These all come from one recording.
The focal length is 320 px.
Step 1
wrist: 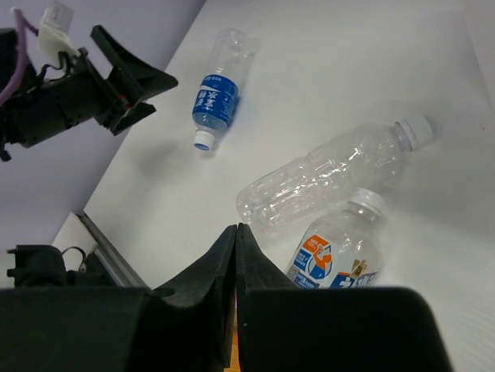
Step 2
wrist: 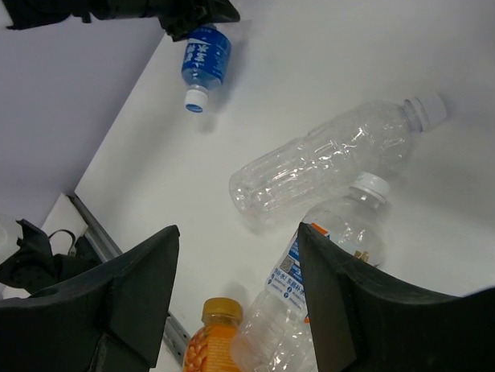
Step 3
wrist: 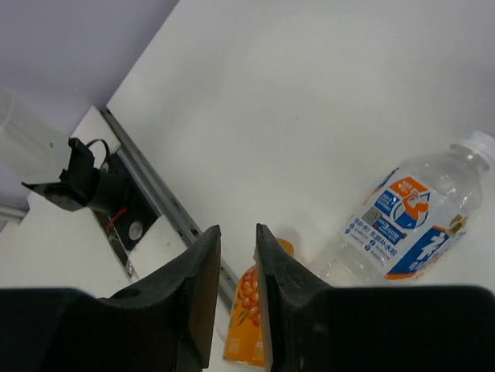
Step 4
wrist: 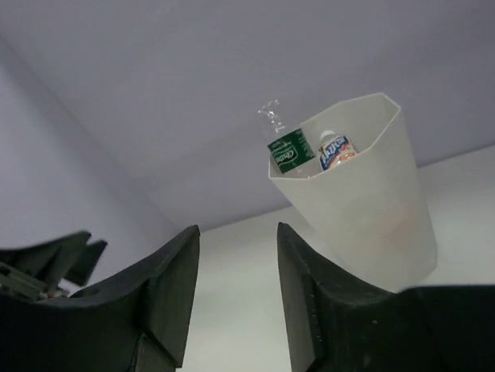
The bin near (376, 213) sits 44 centimetres from the camera.
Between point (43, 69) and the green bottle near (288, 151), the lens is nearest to the green bottle near (288, 151).
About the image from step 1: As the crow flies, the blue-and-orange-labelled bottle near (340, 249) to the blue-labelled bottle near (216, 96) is 32 centimetres.
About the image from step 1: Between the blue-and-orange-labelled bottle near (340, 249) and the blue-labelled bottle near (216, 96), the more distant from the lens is the blue-labelled bottle.
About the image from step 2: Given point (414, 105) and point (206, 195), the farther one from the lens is point (206, 195).
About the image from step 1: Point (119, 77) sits 40 centimetres from the camera.
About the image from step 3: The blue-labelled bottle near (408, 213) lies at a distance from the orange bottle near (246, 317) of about 15 centimetres.
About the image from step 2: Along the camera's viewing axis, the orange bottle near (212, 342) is 28 centimetres out.
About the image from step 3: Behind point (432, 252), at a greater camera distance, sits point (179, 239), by 21 centimetres.
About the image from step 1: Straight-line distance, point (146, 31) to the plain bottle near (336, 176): 63 centimetres.
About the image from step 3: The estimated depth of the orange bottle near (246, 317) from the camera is 27 centimetres.
